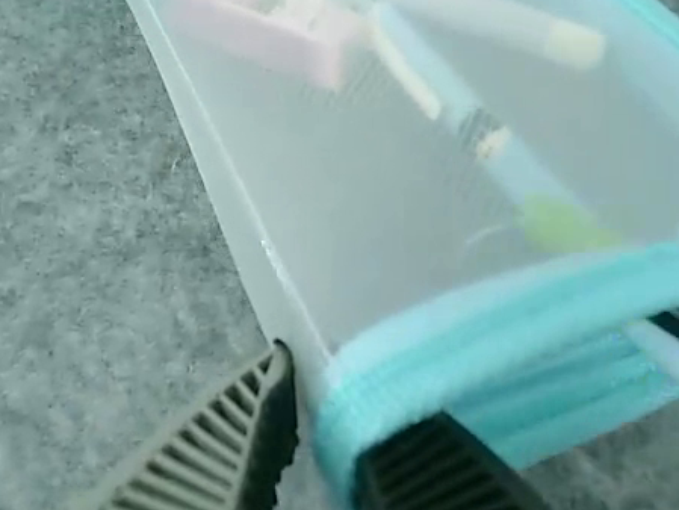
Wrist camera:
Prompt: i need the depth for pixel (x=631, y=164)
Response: 18.0 cm

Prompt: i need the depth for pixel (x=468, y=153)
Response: 18.4 cm

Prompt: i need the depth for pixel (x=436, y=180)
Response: 17.9 cm

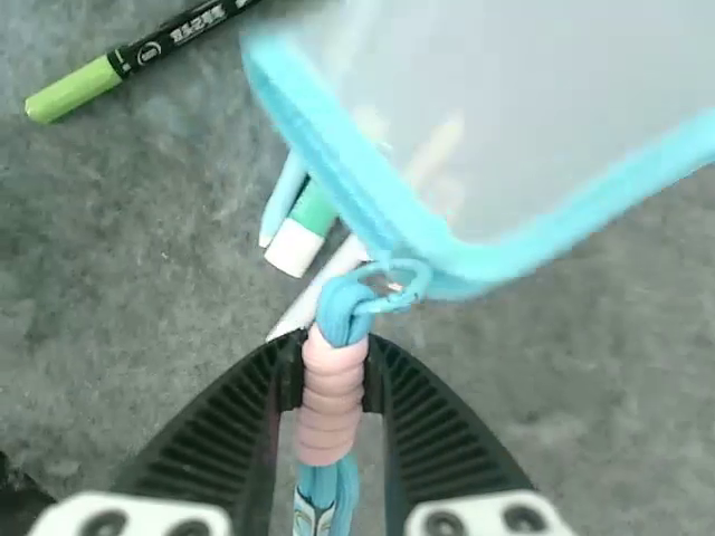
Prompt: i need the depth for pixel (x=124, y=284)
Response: 23.8 cm

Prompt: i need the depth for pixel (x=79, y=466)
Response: 24.9 cm

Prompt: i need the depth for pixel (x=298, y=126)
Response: 22.3 cm

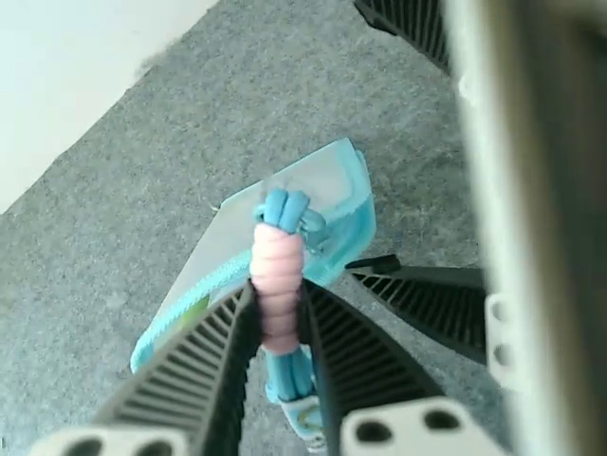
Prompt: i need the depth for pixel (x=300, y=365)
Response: 13.0 cm

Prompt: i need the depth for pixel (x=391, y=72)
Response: 35.0 cm

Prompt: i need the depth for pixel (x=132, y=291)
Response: 38.2 cm

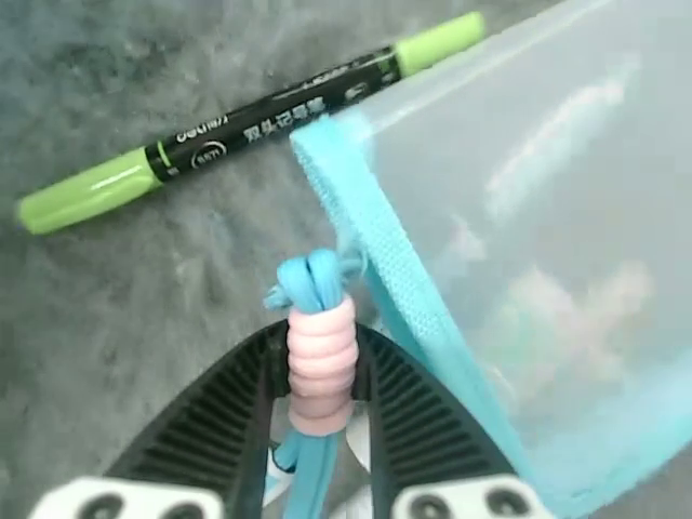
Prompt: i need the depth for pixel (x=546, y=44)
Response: 15.2 cm

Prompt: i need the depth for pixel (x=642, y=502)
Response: 18.1 cm

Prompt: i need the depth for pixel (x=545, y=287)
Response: 16.5 cm

